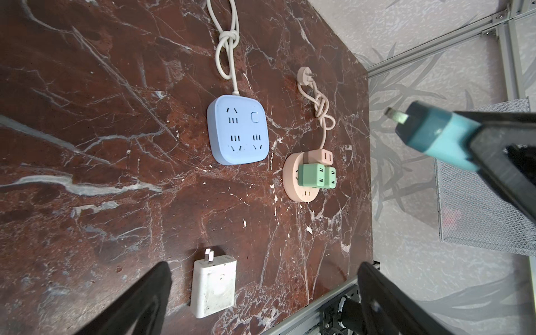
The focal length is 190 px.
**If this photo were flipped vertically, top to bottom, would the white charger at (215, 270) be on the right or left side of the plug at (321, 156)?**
left

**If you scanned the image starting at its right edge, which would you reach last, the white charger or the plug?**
the white charger

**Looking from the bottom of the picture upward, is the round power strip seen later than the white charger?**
yes

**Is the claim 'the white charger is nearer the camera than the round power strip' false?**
no

